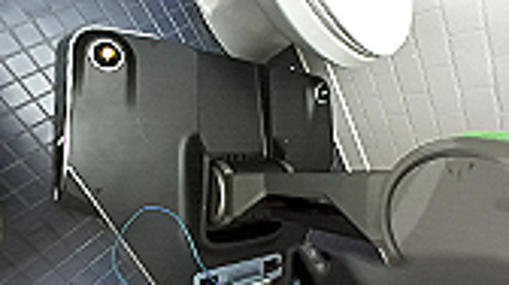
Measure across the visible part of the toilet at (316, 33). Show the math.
Physical span ≈ 55.2 cm
Edge pixels: (213, 33), (407, 33)
Span in the image = 407 - 213 = 194 px
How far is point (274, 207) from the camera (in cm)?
41.4
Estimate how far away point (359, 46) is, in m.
0.575
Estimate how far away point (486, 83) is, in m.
0.703
